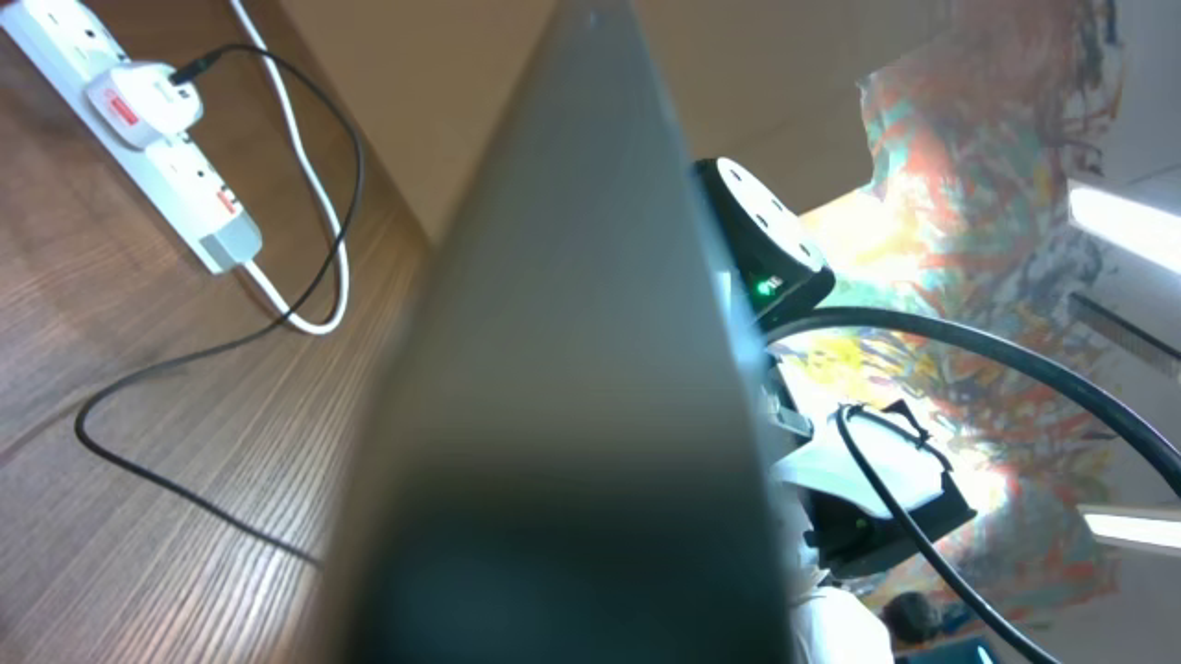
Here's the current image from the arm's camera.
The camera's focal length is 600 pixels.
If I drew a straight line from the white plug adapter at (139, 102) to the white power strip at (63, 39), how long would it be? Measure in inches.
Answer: 2.4 inches
